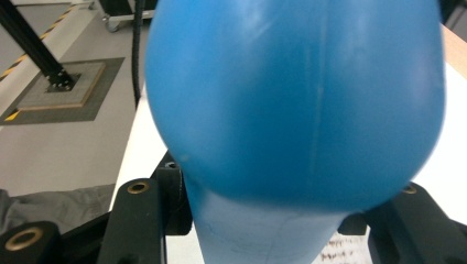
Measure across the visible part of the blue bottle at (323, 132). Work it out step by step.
Actual span ≈ 6.0 cm
Endpoints: (159, 132), (440, 132)
Apparent span = 440 - 159 = 281 px
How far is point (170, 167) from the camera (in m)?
0.09
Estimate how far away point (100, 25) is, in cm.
202.9
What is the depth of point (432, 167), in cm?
26.9
